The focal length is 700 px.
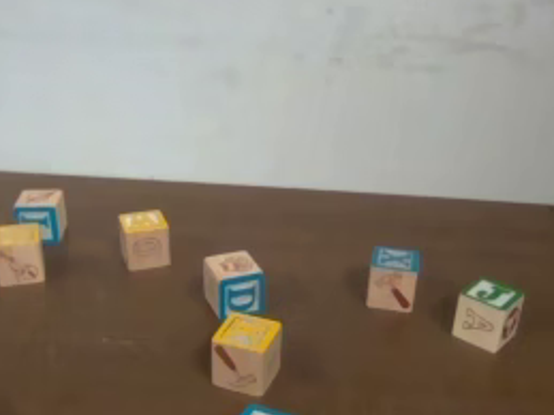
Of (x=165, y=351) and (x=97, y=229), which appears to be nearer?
(x=165, y=351)

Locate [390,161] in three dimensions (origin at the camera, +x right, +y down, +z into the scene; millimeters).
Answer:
(101, -40, 624)

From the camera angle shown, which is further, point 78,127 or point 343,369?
point 78,127

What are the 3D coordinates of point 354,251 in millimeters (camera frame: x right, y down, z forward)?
(59, 34, 532)

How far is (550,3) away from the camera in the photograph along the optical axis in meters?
0.560

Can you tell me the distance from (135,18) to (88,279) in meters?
0.231

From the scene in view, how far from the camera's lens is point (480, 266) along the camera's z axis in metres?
0.517

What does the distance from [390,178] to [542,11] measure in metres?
0.182

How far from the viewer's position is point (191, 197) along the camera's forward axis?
2.007 feet

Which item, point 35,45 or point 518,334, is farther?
point 35,45

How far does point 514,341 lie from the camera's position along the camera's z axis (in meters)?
0.426

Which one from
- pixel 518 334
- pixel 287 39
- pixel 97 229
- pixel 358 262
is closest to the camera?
pixel 518 334

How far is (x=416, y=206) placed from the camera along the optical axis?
2.014 ft

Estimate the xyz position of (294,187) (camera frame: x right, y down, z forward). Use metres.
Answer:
(0.016, -0.017, 0.641)

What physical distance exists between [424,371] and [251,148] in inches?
11.61

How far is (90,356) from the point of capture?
1.311 ft

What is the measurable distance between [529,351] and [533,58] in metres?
0.271

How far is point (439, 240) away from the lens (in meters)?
0.553

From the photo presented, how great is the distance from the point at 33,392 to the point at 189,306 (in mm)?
116

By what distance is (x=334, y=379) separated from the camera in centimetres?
38.7

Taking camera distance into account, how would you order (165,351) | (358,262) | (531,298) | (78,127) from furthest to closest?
(78,127) > (358,262) > (531,298) > (165,351)

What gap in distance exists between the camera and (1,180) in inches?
24.83

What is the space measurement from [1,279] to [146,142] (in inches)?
8.14
